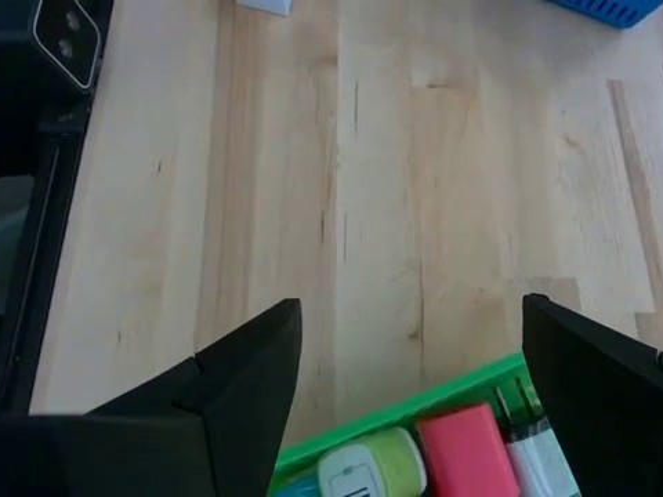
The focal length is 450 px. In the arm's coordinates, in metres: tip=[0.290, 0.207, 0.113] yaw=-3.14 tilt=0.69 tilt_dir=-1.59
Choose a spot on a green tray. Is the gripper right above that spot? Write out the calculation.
Green tray: at (395, 413)
Going straight down, the gripper lands at: (394, 362)
Error right in the picture: about -0.003 m
Error up in the picture: about -0.024 m
Picture right, in the arm's axes = (cos(yaw), sin(yaw)) = (cos(-3.14), sin(-3.14)) = (-1.000, -0.002)
Picture up, in the arm's axes = (-sin(yaw), cos(yaw)) = (0.002, -1.000)
Move = error right * picture right + error up * picture up = -0.003 * (-1.000, -0.002) + (-0.024) * (0.002, -1.000) = (0.003, 0.024) m
Target = tip + move = (0.290, 0.207) + (0.003, 0.024) = (0.293, 0.231) m
Length of the move = sqrt(0.003^2 + 0.024^2) = 0.024 m
Lined up (within 0.02 m)? 0.024 >= 0.02, so no
